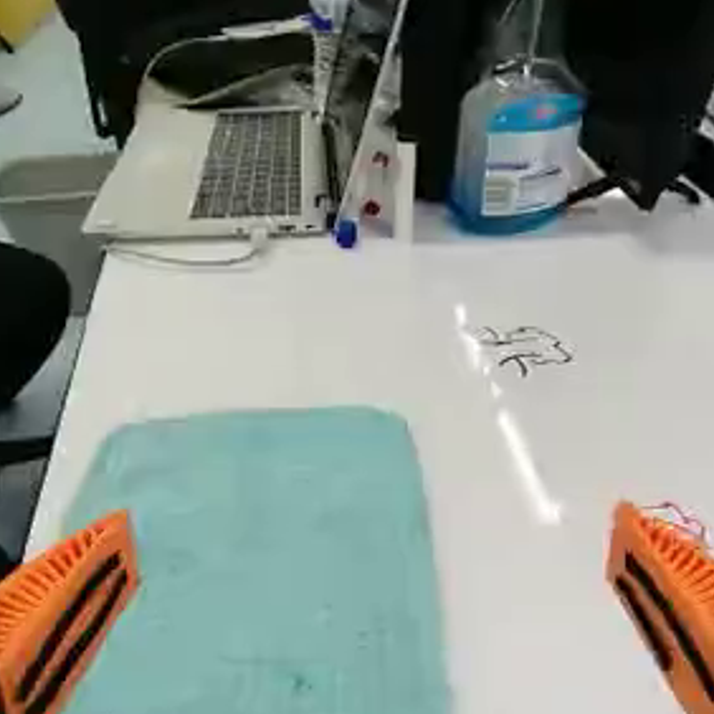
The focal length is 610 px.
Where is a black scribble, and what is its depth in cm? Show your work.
Location: (522, 348)
Edges: (484, 351), (573, 351)
Apparent size = 573 − 484 = 89 px
Physical size ≈ 6.6 cm
Distance = focal length × physical size / apparent size = 610 × 6.6 / 89 = 45.2 cm
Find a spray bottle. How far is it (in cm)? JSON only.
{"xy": [520, 115], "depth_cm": 49.5}
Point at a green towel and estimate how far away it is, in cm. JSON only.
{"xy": [236, 646], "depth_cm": 26.8}
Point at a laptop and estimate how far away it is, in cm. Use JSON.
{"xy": [236, 165], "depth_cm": 64.5}
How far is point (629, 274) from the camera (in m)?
0.525
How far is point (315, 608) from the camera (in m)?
0.282
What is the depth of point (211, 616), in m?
0.278
